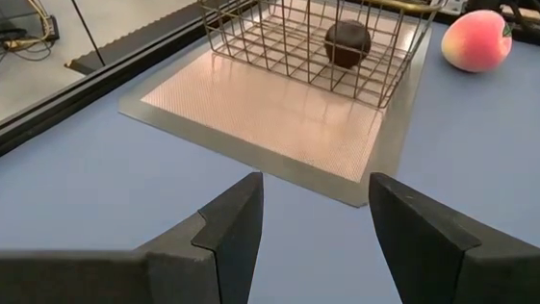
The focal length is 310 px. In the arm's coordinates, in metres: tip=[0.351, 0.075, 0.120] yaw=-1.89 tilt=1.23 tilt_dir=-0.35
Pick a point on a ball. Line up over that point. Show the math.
Ball: at (347, 34)
Spot straight below the gripper: below the picture
Gap right in the picture ~ 0.066 m
Gap up in the picture ~ 0.283 m
Picture right, in the arm's axes = (cos(yaw), sin(yaw)) = (cos(-1.89), sin(-1.89)) = (-0.314, -0.949)
Picture up, in the arm's axes = (-sin(yaw), cos(yaw)) = (0.949, -0.314)
Move = gap right * picture right + gap up * picture up = 0.066 * (-0.314, -0.949) + 0.283 * (0.949, -0.314) = (0.248, -0.151) m
New position = tip + move = (0.351, 0.075) + (0.248, -0.151) = (0.599, -0.076) m
Distance to move = sqrt(0.248**2 + (-0.151)**2) = 0.290 m
Lined up before the move (within 0.02 m)? 0.290 >= 0.02, so no
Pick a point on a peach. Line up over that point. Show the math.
Peach: at (476, 42)
Spot straight below the gripper: below the picture
Gap right in the picture ~ 0.232 m
Gap up in the picture ~ 0.297 m
Picture right, in the arm's axes = (cos(yaw), sin(yaw)) = (cos(-1.89), sin(-1.89)) = (-0.314, -0.949)
Picture up, in the arm's axes = (-sin(yaw), cos(yaw)) = (0.949, -0.314)
Move = gap right * picture right + gap up * picture up = 0.232 * (-0.314, -0.949) + 0.297 * (0.949, -0.314) = (0.209, -0.313) m
New position = tip + move = (0.351, 0.075) + (0.209, -0.313) = (0.560, -0.238) m
Distance to move = sqrt(0.209**2 + (-0.313)**2) = 0.376 m
Lined up before the move (within 0.02 m)? 0.376 >= 0.02, so no
